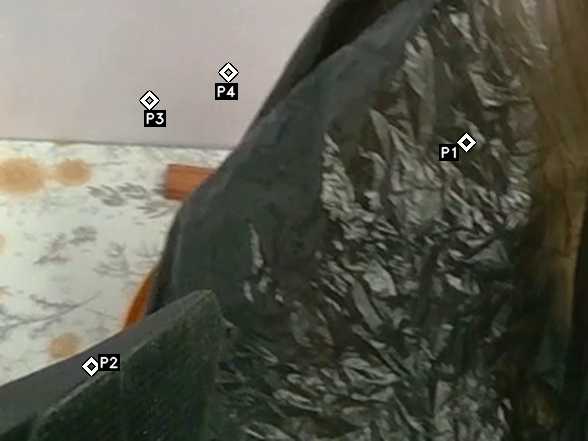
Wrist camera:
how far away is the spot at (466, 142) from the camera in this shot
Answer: Estimated at 0.225 m.
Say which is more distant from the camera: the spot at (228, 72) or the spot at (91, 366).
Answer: It's the spot at (228, 72).
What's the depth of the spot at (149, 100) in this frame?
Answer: Somewhere near 0.720 m.
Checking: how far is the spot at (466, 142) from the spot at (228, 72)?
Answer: They're about 0.496 m apart.
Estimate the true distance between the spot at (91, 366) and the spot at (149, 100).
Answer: roughly 0.625 m
